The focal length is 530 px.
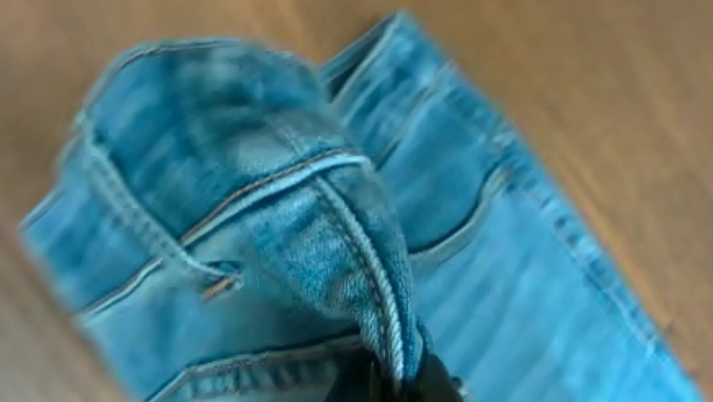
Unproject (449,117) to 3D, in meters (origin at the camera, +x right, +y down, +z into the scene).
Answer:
(0.055, -0.049, 0.308)

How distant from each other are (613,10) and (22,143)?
1.194 feet

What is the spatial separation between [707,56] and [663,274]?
17.4 centimetres

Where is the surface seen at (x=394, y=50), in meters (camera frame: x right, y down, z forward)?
(0.022, -0.087, 0.304)

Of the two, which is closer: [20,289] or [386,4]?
[20,289]

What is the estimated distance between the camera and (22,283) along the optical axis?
24.0cm

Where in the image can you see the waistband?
(282, 182)

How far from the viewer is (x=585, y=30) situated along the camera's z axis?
348mm

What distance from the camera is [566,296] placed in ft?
1.024

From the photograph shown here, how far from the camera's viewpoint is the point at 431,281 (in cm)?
29.1

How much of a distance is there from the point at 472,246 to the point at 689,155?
0.188m

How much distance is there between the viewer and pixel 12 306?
0.780 feet

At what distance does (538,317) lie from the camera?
0.305 metres

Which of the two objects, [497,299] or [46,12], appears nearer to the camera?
[46,12]

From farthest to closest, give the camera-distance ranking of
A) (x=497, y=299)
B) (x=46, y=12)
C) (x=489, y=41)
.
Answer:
(x=489, y=41) → (x=497, y=299) → (x=46, y=12)

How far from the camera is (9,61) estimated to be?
25.1 cm

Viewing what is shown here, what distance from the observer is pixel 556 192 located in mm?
322

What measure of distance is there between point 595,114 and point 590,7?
0.252 ft
